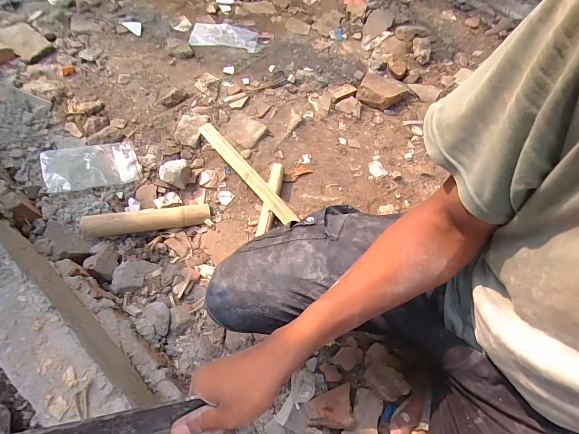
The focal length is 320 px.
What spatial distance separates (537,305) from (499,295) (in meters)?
0.086

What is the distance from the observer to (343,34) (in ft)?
4.206

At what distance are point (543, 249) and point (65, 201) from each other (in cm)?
90.3

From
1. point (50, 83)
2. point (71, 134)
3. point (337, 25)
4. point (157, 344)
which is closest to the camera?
point (157, 344)

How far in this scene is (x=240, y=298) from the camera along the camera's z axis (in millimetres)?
454

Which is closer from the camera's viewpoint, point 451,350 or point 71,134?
point 451,350

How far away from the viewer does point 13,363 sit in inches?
14.81

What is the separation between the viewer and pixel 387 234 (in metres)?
0.363

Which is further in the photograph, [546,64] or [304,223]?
[304,223]

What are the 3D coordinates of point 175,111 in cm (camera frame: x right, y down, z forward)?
(-35.5, -32.9, 99.5)

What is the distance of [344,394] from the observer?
0.626 metres

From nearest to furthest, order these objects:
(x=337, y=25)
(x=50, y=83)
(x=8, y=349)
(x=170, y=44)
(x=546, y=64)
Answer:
(x=546, y=64), (x=8, y=349), (x=50, y=83), (x=170, y=44), (x=337, y=25)

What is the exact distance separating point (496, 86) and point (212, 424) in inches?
15.48

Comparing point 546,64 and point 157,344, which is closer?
point 546,64

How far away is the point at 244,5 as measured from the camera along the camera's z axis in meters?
1.331

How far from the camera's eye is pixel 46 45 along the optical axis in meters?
1.090

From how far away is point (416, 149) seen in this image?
950 mm

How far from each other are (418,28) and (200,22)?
2.767 ft

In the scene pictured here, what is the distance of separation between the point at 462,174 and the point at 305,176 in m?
0.607

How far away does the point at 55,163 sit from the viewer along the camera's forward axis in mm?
795

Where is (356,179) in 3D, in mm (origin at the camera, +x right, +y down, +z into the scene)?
(187, -105, 891)

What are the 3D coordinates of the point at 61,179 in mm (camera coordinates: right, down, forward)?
(-558, -90, 779)

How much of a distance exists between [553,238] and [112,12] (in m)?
1.560
